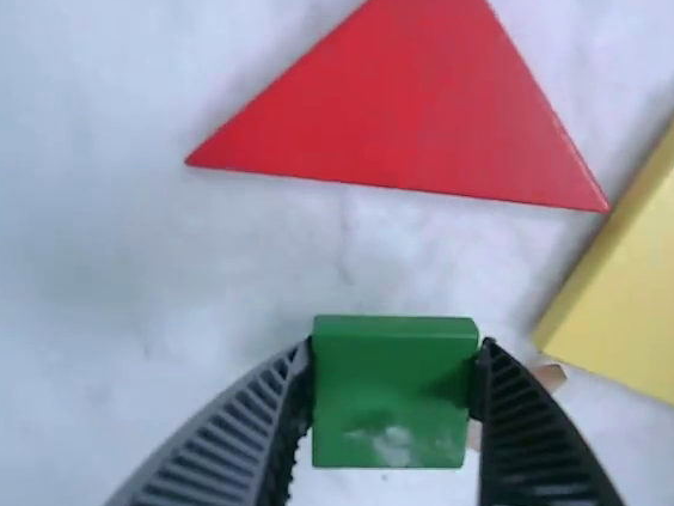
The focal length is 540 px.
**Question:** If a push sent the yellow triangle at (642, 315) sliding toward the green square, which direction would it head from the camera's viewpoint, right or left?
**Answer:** Left

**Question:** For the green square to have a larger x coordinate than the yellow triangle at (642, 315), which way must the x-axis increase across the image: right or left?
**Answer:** Left

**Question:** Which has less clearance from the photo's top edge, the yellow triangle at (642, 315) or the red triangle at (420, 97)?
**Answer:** The red triangle

